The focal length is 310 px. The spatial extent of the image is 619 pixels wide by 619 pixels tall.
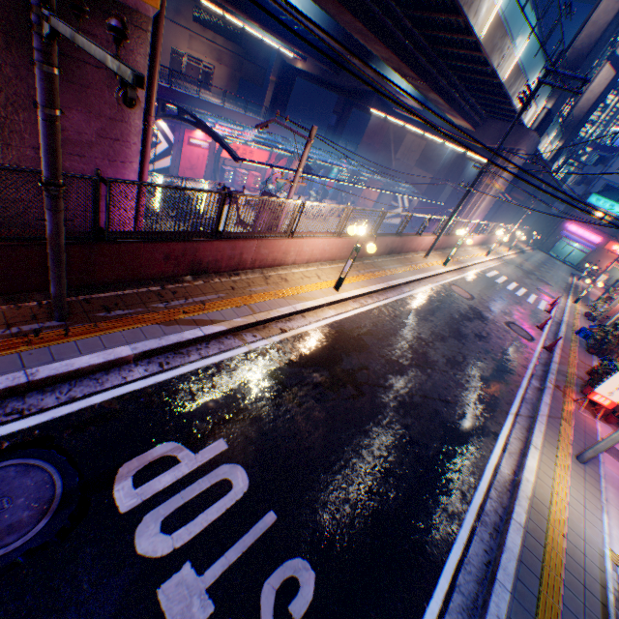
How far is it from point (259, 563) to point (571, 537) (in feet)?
19.8

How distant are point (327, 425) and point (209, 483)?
241cm

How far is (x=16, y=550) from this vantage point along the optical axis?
10.6 ft

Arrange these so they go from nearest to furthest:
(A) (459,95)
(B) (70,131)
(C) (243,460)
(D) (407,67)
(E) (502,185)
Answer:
(C) (243,460)
(B) (70,131)
(D) (407,67)
(A) (459,95)
(E) (502,185)

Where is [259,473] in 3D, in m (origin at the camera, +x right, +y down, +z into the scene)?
(-0.77, 2.54, 4.80)

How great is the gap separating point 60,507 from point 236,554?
2153mm

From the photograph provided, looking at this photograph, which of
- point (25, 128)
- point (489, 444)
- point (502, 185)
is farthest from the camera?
point (502, 185)

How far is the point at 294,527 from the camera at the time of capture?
4.39 m

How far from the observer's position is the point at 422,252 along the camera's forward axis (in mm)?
18641

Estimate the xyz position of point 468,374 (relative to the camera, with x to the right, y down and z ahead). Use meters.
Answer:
(4.98, 2.05, 9.70)

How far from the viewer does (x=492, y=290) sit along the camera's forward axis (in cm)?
1894

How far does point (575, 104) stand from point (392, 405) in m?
43.6

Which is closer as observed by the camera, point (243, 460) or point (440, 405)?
point (243, 460)

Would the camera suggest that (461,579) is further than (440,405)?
No

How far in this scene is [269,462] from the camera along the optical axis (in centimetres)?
500

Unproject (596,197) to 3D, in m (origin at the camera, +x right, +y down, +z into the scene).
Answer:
(42.33, -16.49, 45.69)

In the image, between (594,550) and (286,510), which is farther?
(594,550)

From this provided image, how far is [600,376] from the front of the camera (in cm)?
1152

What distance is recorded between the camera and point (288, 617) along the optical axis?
3.62m

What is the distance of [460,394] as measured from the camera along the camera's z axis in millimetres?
8672

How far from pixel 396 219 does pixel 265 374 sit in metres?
40.3

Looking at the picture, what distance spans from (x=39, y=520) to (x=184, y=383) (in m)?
2.46

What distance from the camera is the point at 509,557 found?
16.6ft
